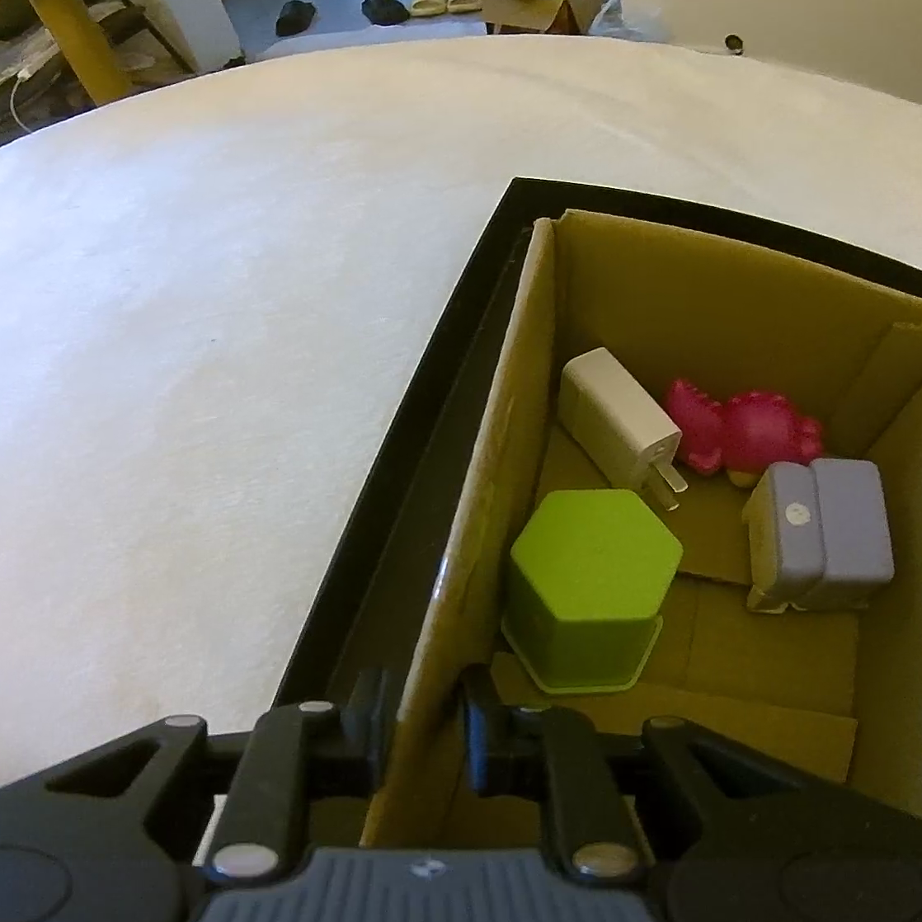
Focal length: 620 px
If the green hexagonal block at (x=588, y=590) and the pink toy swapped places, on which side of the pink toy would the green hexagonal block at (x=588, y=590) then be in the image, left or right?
Right
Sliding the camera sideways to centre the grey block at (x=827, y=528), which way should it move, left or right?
Right
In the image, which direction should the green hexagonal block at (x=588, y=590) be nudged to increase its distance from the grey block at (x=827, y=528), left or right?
Left
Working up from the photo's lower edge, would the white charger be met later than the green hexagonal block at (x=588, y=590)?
Yes
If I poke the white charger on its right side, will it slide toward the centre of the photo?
Yes
